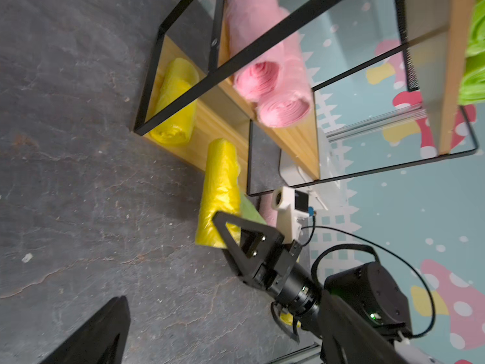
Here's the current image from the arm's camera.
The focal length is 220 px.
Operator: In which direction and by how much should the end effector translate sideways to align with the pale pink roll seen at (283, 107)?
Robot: 2.8 in right.
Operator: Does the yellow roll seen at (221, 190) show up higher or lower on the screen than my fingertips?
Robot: Higher.
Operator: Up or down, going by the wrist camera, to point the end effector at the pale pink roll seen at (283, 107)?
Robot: Up.
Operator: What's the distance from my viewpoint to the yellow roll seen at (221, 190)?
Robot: 11.0 in.
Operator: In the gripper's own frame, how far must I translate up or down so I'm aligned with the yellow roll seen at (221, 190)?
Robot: 1.6 in down.
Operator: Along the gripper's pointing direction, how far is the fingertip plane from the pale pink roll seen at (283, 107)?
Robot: 7.6 in.
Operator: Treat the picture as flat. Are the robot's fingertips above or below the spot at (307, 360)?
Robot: Above.
